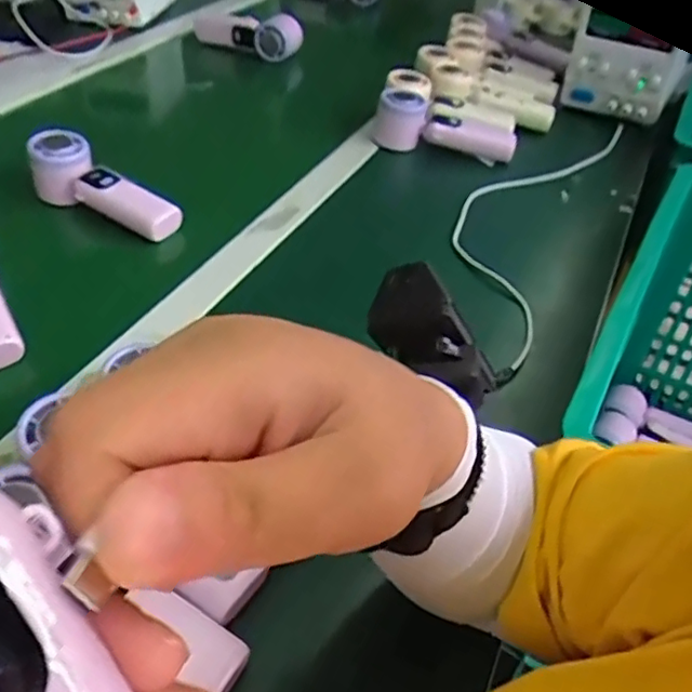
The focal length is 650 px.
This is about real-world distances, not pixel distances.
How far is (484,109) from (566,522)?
0.69 m

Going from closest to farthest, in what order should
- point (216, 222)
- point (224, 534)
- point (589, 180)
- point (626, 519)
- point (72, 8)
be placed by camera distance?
point (224, 534) → point (626, 519) → point (589, 180) → point (72, 8) → point (216, 222)

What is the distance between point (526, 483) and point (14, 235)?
2.614 feet

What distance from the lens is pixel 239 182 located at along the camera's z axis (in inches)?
49.55

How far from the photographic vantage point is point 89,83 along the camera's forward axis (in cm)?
113.1

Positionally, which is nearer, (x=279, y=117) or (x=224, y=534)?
(x=224, y=534)

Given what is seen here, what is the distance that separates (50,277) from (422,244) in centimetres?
52.7

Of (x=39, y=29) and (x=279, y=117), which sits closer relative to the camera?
(x=39, y=29)

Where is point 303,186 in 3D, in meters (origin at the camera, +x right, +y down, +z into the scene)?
(-0.045, -0.167, 0.684)

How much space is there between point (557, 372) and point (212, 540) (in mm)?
444

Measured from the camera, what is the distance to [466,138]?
2.546 feet

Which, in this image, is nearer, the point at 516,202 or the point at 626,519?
the point at 626,519

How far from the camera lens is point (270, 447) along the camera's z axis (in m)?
0.14

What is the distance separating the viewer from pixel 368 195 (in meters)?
0.71

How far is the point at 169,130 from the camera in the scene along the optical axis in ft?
3.87

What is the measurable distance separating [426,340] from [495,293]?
0.39 m

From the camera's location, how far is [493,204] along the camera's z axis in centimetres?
75.8

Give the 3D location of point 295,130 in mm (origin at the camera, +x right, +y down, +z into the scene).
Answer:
(-90, -387, 1175)

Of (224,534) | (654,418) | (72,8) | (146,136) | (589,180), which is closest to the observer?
(224,534)

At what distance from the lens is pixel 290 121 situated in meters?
1.15

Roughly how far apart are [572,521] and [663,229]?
435 mm

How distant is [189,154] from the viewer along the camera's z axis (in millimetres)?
1205

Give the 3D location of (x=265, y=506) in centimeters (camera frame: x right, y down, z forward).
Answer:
(-1.5, 3.1, 12.4)
